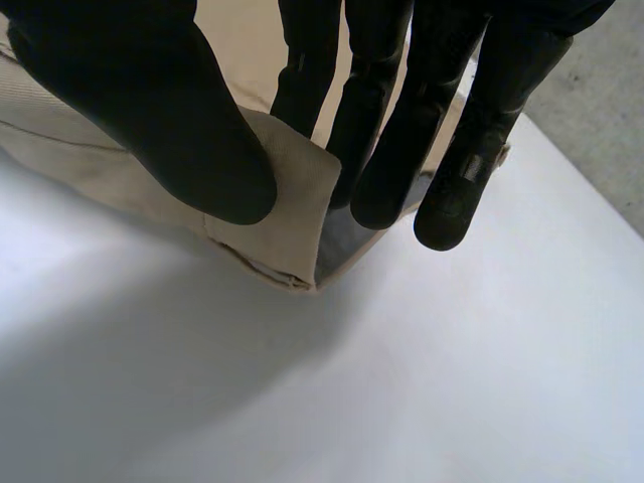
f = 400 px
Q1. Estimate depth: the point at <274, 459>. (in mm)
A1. 146 mm

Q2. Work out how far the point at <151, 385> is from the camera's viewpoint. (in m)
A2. 0.140 m

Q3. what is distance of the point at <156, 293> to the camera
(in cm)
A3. 15.9 cm

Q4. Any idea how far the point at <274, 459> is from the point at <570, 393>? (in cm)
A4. 21.7 cm

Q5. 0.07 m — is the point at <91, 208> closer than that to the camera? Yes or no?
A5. No

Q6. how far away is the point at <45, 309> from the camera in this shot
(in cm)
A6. 13.8 cm

